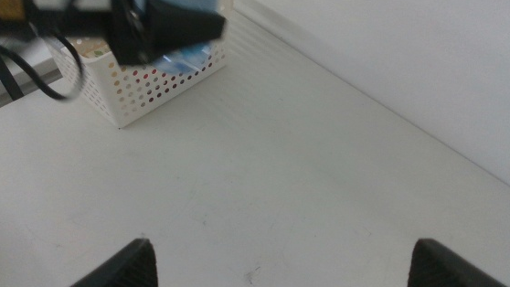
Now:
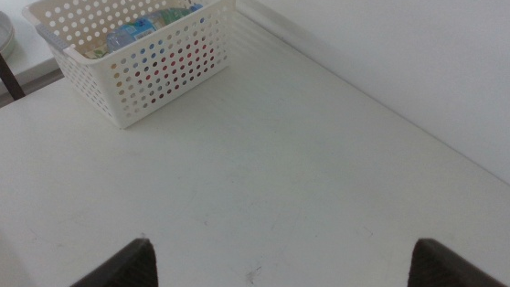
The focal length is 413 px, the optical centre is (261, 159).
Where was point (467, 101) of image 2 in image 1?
[466, 100]
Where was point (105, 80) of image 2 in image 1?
[103, 79]
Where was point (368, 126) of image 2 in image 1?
[367, 125]
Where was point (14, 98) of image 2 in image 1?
[12, 98]
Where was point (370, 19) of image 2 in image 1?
[369, 18]
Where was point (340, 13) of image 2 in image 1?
[339, 11]
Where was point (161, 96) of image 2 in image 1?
[158, 95]
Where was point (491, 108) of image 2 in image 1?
[490, 107]
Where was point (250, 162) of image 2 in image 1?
[249, 161]
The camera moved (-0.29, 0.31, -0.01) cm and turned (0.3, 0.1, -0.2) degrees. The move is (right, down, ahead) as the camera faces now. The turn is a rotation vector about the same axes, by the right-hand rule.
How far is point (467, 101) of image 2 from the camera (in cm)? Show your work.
In image 1: (466, 100)
Lens distortion: small
With the camera's turn undone = (466, 100) rotated by (-0.3, -0.1, 0.2) degrees = (465, 103)
Parallax in x = 465 − 467 = -2 px, too small to triangulate
Depth ≈ 59.6 cm
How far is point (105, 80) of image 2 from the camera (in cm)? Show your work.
In image 1: (103, 79)
Lens distortion: small
With the camera's turn undone = (103, 79) rotated by (-0.3, -0.1, 0.2) degrees = (103, 81)
Parallax in x = 103 − 105 = -2 px, too small to triangulate
Depth ≈ 55.5 cm
